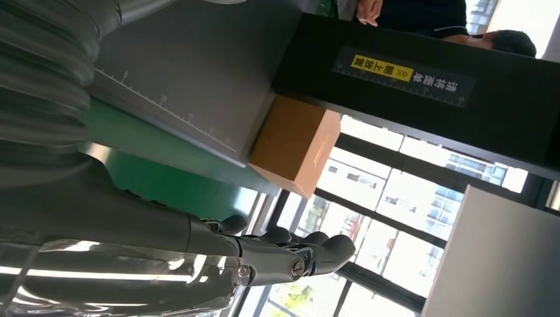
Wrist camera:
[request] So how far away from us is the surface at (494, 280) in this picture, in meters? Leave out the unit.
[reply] 2.228
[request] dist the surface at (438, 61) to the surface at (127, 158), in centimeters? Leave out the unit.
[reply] 43.9
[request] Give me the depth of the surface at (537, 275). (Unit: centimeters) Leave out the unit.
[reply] 217.9
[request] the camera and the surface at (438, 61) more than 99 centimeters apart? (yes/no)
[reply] No
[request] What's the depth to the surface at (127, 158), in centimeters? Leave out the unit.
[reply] 32.7
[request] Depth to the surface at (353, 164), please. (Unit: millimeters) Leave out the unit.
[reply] 3170
